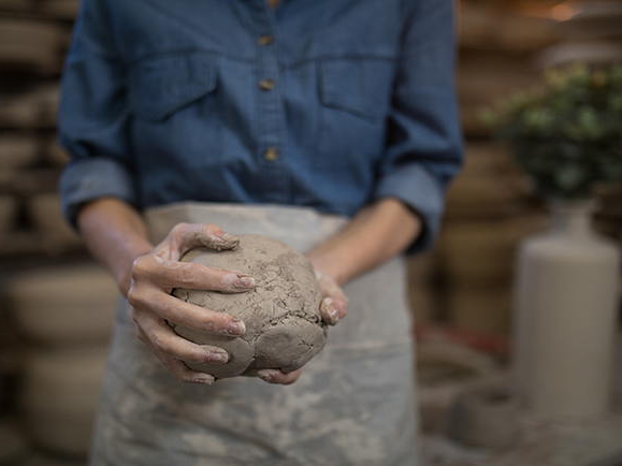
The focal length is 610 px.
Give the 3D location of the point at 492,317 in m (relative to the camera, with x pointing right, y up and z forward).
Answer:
(1.03, -0.48, 3.49)

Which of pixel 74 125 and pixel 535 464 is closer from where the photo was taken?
pixel 74 125

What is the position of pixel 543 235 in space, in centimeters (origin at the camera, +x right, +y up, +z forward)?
(71, -1, 190)

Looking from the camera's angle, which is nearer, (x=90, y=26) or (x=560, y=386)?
(x=90, y=26)

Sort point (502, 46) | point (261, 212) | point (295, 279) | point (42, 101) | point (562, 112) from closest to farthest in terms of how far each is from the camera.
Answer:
point (295, 279), point (261, 212), point (562, 112), point (42, 101), point (502, 46)

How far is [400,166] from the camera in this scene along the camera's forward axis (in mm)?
1075

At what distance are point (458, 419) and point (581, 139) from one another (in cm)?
86

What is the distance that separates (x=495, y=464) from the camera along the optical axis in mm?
1505

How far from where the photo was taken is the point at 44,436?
1999 millimetres

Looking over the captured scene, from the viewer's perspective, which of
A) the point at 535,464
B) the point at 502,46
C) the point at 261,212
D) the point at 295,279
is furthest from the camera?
the point at 502,46

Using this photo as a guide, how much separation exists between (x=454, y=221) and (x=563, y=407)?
1764 mm

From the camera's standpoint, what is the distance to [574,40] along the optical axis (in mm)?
2718

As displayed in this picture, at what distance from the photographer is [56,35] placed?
2368mm

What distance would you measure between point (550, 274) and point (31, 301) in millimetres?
1627

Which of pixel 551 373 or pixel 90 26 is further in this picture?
pixel 551 373

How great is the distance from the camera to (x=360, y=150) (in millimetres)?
1028

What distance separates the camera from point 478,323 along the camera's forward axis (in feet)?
11.4

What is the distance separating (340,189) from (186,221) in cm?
27

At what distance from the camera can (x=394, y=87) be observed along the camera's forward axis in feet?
3.55

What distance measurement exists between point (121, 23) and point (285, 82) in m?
0.28

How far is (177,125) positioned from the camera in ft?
3.14

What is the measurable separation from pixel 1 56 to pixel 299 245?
182cm

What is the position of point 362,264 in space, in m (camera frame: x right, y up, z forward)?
(0.08, -0.05, 0.95)
